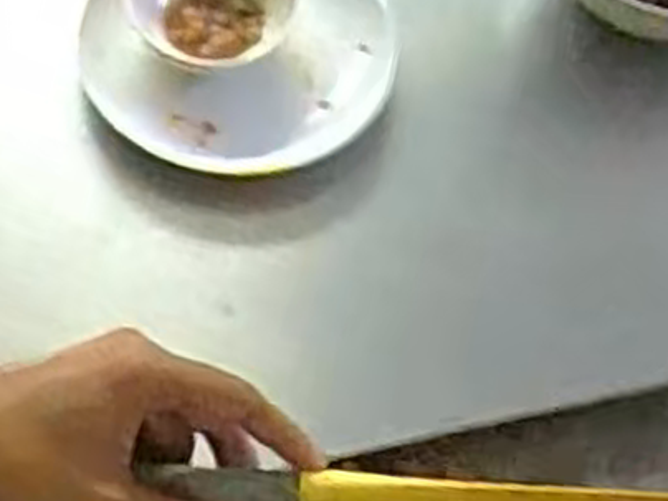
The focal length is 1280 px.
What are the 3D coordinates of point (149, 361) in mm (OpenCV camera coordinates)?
(-72, 43, 495)

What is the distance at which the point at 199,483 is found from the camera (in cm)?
51.8

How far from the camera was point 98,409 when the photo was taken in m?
0.487

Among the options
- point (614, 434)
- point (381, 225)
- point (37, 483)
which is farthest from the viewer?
point (381, 225)

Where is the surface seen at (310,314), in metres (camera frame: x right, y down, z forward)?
(-0.015, 0.041, 0.804)

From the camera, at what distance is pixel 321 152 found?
0.798m

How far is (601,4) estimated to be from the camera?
86.8 centimetres

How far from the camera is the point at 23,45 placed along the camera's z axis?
3.822 ft

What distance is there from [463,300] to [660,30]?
0.232 m

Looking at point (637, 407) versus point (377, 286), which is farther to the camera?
point (377, 286)

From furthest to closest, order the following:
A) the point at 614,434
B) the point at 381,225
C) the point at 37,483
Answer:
the point at 381,225, the point at 614,434, the point at 37,483

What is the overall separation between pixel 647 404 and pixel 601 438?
0.033m

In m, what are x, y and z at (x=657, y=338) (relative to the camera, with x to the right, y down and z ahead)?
(0.195, 0.053, 0.786)

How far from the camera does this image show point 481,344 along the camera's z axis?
0.810m

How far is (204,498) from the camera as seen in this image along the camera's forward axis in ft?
1.688

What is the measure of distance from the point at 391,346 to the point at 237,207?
0.428 feet

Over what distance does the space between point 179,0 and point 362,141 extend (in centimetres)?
14.9

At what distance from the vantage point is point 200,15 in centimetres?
79.9

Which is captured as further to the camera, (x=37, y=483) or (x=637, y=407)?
(x=637, y=407)

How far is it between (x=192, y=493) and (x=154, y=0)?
389 mm

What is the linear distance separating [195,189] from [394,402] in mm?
187

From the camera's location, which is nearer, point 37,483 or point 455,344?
point 37,483

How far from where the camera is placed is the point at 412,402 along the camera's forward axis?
0.822 meters
